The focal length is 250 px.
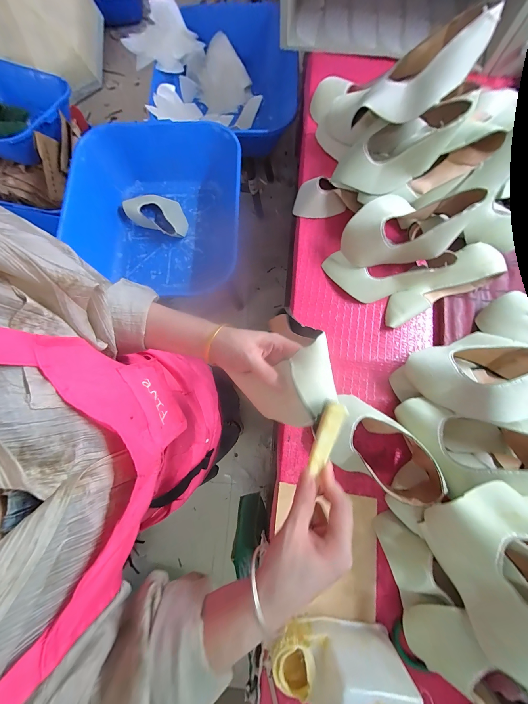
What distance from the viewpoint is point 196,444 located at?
46.9cm

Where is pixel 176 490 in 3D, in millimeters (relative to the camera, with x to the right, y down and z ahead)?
(-134, 211, 383)

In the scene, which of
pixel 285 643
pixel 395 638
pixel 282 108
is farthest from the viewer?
pixel 282 108

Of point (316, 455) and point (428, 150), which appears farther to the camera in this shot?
point (428, 150)

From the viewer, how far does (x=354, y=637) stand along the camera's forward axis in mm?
433

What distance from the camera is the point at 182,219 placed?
35.96 inches

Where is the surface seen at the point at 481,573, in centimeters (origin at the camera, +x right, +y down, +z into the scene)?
(31.4, 32.1, 36.3)

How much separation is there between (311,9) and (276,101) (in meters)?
0.305

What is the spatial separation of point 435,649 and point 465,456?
30.5 centimetres

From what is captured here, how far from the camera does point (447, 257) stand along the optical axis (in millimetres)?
516

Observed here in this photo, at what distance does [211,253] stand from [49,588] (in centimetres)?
89.5

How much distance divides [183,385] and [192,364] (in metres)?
0.132

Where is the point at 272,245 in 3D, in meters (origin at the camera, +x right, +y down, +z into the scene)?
(0.051, -0.636, 1.496)

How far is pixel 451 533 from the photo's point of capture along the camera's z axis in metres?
0.384

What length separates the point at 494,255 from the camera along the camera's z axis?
51.8cm

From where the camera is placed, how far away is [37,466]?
17.2cm

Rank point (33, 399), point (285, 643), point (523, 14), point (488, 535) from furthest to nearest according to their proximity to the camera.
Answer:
point (523, 14) > point (285, 643) > point (488, 535) > point (33, 399)

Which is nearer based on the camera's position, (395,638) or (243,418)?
(395,638)

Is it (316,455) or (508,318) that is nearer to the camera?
(316,455)

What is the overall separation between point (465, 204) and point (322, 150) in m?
0.398

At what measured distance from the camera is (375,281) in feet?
1.828

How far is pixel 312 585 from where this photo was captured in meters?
0.193

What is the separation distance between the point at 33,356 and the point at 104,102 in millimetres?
2780
